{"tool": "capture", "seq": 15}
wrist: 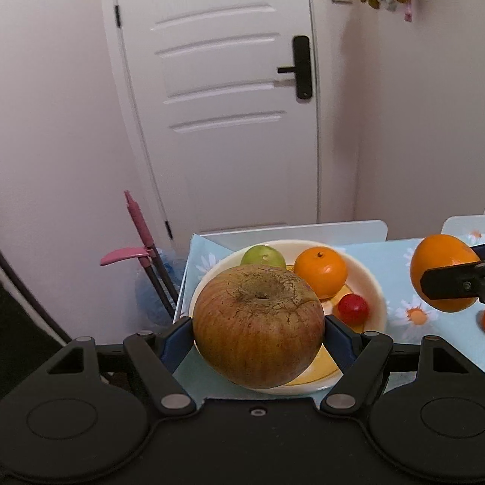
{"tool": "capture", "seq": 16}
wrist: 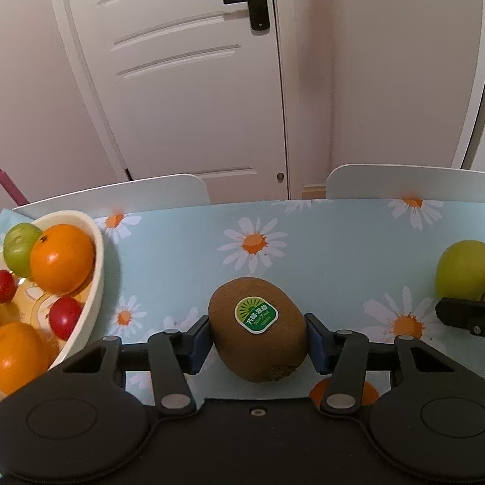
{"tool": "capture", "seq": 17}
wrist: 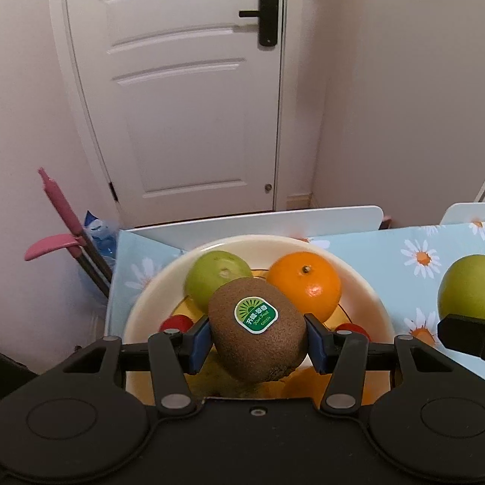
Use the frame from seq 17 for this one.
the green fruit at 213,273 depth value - 20 centimeters.
